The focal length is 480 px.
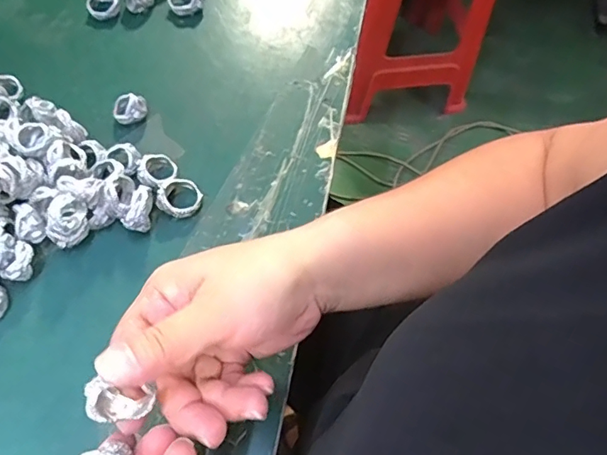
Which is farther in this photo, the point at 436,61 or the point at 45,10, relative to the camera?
the point at 436,61

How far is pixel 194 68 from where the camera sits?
0.405 m

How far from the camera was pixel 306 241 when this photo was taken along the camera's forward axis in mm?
245

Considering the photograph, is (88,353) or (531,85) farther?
(531,85)

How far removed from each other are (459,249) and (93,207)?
235mm

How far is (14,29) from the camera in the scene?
16.16 inches

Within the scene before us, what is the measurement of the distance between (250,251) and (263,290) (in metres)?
0.024

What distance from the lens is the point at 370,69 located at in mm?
1191

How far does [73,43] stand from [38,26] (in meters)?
0.038

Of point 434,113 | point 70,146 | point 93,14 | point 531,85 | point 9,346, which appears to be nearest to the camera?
point 9,346

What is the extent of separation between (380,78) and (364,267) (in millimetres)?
1045

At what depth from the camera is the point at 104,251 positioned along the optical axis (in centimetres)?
32.5

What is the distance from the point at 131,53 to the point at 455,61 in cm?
101.1

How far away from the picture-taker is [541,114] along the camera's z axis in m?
1.535

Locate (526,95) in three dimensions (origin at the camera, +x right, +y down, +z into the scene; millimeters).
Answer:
(703, -417, 1521)

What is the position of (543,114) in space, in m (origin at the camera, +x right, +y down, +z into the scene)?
(0.761, -0.358, 1.530)

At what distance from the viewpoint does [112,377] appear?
0.197 m

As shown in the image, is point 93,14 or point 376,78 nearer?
point 93,14

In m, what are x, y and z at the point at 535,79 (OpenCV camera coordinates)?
(0.744, -0.475, 1.547)

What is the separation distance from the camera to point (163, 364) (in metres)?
0.205

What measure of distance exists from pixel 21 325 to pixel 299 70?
0.281m

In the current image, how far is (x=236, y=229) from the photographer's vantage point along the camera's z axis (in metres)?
0.339

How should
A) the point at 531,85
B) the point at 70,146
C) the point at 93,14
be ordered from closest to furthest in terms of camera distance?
the point at 70,146 < the point at 93,14 < the point at 531,85
